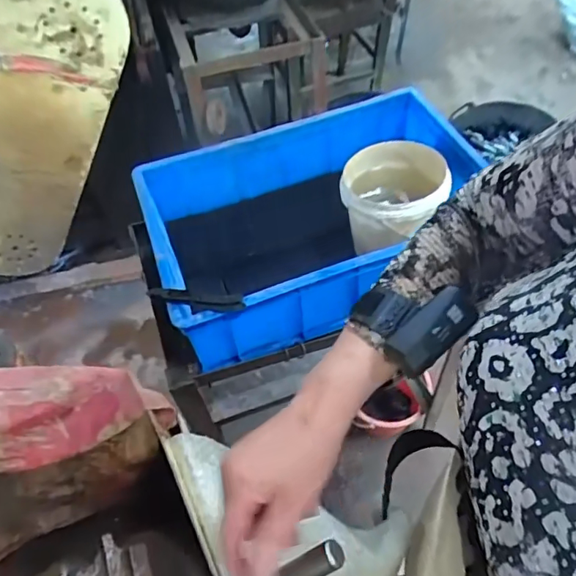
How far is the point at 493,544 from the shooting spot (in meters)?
0.260

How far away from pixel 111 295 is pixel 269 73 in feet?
3.566

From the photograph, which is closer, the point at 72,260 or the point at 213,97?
the point at 72,260

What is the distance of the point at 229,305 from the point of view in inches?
25.54

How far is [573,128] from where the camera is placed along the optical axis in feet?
1.021

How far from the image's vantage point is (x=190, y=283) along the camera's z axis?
85.2 centimetres

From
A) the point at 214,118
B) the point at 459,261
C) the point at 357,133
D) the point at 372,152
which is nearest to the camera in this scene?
the point at 459,261

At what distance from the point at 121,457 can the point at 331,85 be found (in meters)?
1.785

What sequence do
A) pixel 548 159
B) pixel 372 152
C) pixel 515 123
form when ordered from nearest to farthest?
pixel 548 159, pixel 372 152, pixel 515 123

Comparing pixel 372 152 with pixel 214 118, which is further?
pixel 214 118

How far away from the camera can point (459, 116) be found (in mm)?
1860

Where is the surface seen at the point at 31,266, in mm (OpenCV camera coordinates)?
(-757, -64, 1497)

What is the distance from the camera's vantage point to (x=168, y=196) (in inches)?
35.39

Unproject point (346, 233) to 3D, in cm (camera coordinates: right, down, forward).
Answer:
(10.6, -9.9, 92.3)

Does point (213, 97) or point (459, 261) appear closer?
point (459, 261)

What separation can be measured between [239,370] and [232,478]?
40.7cm

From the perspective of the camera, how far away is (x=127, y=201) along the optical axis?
1568mm

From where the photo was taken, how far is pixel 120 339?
1.583 meters

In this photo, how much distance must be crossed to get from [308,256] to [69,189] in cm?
69.8

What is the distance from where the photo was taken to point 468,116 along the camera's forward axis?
73.79 inches

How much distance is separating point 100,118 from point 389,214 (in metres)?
0.819

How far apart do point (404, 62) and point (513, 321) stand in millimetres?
2557

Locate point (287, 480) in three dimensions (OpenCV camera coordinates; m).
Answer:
(0.000, 0.129, 0.341)
